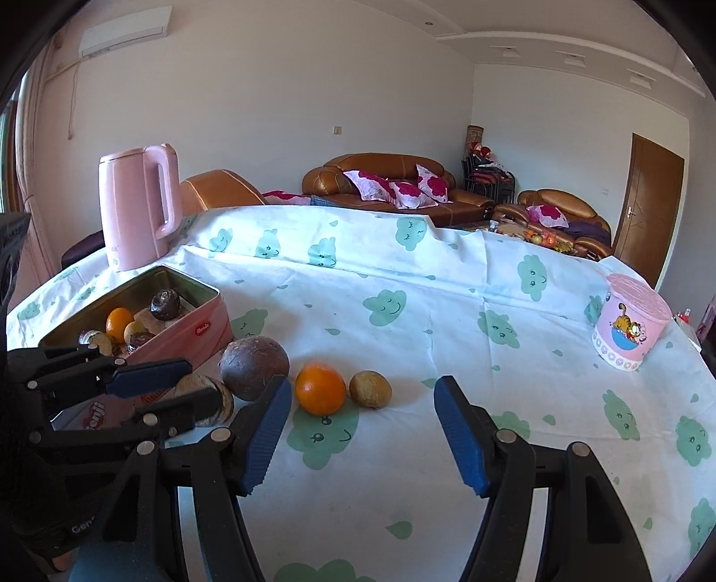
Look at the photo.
[request] Who's farther from the camera here, the point at (589, 360) or the point at (290, 82)? Reply in plain English.
[reply] Of the point at (589, 360) and the point at (290, 82), the one sitting further away is the point at (290, 82).
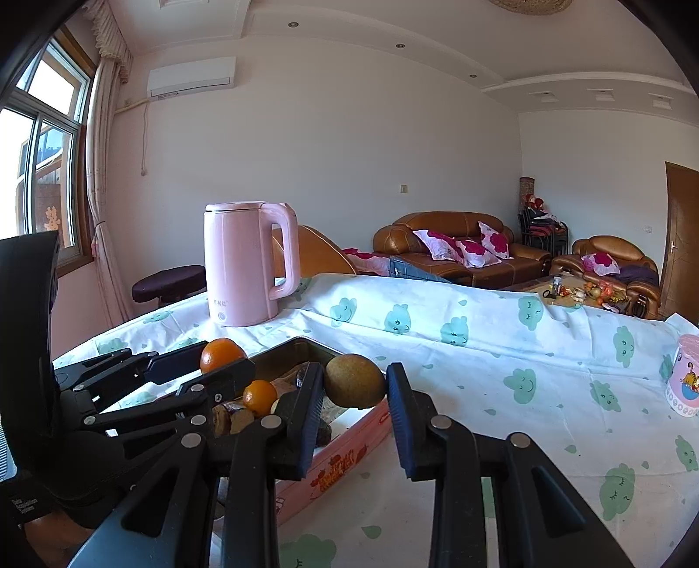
[request] Who's farther from the camera here, the point at (315, 383) or the point at (531, 236)? Reply in plain English.
[reply] Of the point at (315, 383) and the point at (531, 236), the one sitting further away is the point at (531, 236).
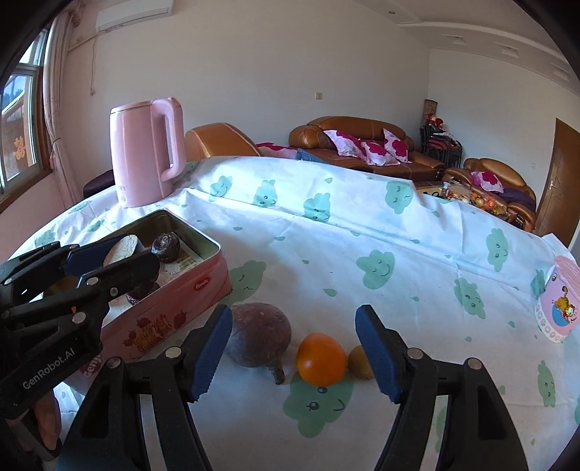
[request] Who's farther from the camera here, the point at (299, 71) or the point at (187, 90)? Reply in plain English.
[reply] Of the point at (299, 71) and the point at (187, 90), the one sitting further away is the point at (299, 71).
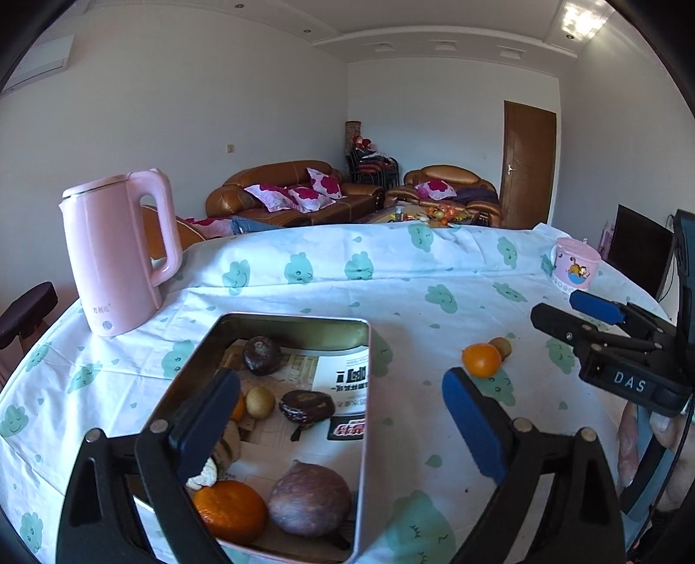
[request] Who's farther from the camera here, the point at (188, 337) or the point at (240, 141)? Reply in plain English.
[reply] Of the point at (188, 337) and the point at (240, 141), the one sitting further away is the point at (240, 141).
